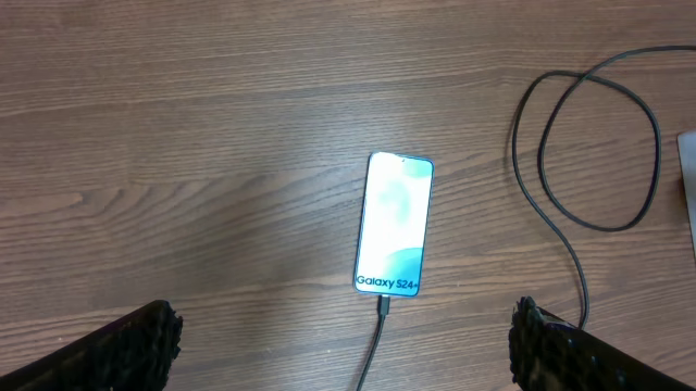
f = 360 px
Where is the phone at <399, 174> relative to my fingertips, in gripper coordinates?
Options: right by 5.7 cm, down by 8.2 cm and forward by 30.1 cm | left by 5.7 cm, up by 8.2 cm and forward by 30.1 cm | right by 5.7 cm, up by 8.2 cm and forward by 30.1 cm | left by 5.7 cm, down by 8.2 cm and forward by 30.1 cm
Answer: right by 5.7 cm, down by 8.2 cm and forward by 30.1 cm
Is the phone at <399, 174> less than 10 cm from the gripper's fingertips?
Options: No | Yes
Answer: No
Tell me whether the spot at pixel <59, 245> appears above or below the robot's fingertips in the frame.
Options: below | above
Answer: above
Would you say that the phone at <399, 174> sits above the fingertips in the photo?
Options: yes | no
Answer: yes
